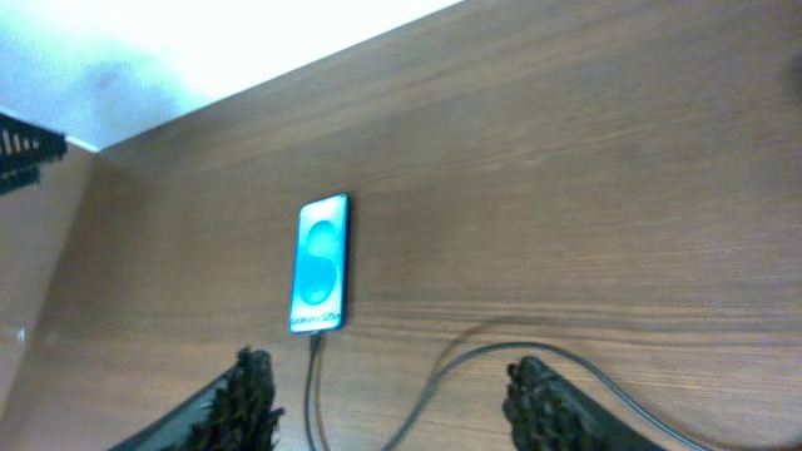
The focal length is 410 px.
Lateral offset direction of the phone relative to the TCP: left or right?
left
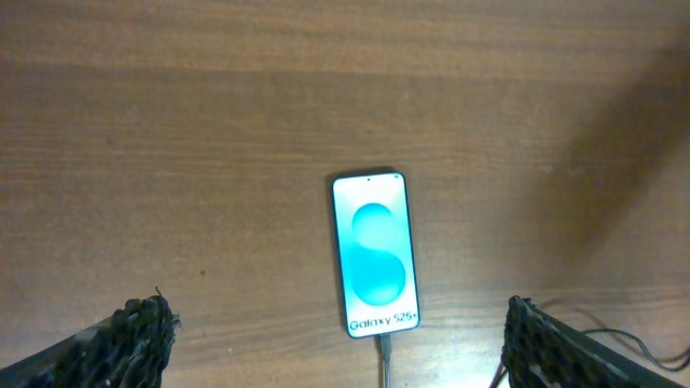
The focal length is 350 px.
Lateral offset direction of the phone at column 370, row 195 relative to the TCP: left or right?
right
